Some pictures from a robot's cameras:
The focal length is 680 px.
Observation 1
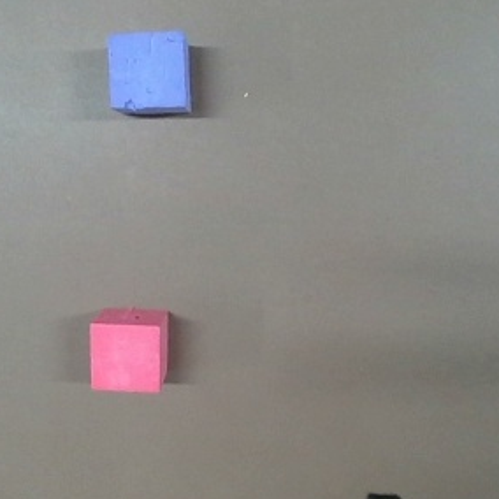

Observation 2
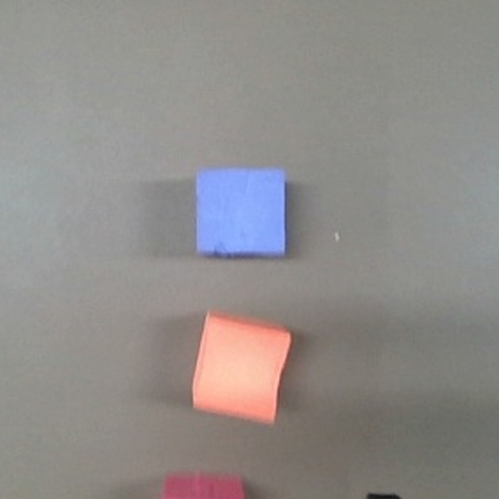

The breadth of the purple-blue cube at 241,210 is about 63 millimetres.
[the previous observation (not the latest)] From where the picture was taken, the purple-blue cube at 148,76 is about 546 millimetres away.
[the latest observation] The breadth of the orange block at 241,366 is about 62 millimetres.
